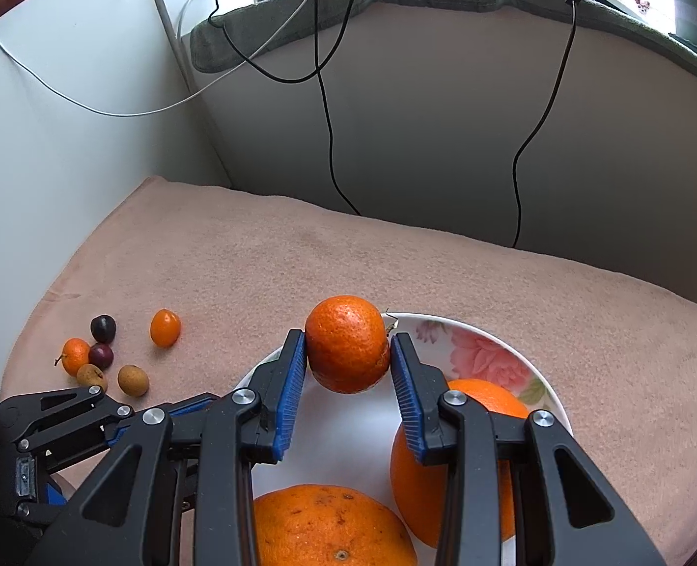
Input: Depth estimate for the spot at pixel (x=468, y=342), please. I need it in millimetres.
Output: approximately 140 millimetres
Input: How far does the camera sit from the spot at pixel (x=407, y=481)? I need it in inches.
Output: approximately 3.6 inches
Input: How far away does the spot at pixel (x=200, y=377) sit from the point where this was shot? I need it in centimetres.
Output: approximately 18.4 centimetres
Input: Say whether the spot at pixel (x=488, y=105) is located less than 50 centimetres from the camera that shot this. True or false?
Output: true
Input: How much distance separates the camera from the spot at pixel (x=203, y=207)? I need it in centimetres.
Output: approximately 29.8 centimetres
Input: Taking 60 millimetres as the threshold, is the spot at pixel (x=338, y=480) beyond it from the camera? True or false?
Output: true
